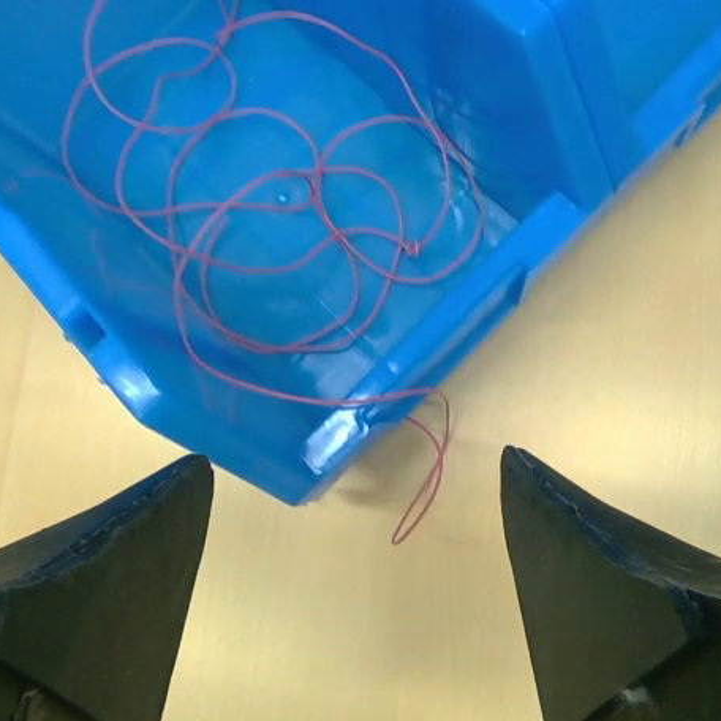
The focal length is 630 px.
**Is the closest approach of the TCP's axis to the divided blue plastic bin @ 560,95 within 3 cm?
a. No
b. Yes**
a

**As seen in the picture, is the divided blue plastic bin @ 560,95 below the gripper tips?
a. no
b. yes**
a

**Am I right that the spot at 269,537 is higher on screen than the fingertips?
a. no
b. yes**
a

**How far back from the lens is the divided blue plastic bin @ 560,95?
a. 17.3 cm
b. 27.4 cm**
a

